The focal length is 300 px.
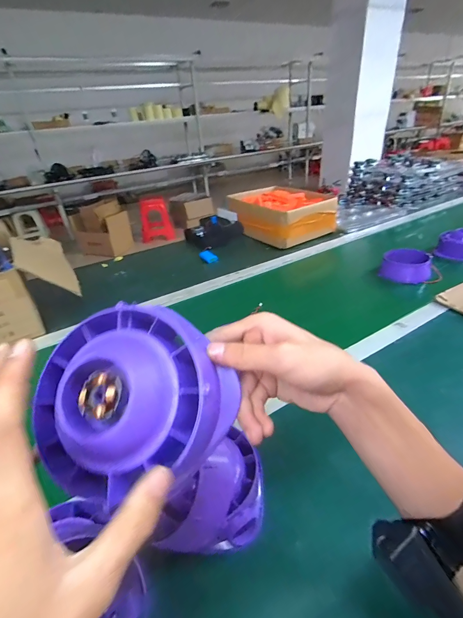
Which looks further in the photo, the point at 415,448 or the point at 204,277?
the point at 204,277

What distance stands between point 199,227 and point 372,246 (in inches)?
35.64

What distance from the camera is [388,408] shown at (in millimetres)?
232

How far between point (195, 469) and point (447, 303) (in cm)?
69.6

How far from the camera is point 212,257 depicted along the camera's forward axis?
0.988 metres

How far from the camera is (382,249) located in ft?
4.982

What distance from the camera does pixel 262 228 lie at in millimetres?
1087

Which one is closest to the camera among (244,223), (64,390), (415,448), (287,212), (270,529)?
(64,390)

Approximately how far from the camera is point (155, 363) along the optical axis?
20.6cm

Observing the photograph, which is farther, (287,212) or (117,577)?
(287,212)

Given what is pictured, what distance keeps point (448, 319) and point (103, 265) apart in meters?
0.994

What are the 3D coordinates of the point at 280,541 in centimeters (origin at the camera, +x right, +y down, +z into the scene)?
(5.4, 25.3, 33.0)

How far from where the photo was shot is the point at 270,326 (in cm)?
24.4

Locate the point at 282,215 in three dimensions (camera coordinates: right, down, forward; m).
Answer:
(0.165, -0.305, 0.986)

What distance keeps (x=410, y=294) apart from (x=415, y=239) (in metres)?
0.731

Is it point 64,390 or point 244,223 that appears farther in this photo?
point 244,223

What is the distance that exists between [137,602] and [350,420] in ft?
0.913

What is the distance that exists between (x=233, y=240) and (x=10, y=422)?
1.066m

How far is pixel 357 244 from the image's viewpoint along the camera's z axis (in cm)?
156.3

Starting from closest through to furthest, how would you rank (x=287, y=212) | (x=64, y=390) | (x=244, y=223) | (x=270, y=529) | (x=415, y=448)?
(x=64, y=390), (x=415, y=448), (x=270, y=529), (x=287, y=212), (x=244, y=223)

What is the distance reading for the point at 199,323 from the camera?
1219 mm

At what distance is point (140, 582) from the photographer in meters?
0.308

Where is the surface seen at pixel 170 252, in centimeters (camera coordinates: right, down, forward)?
(-22.3, -20.8, 111.6)
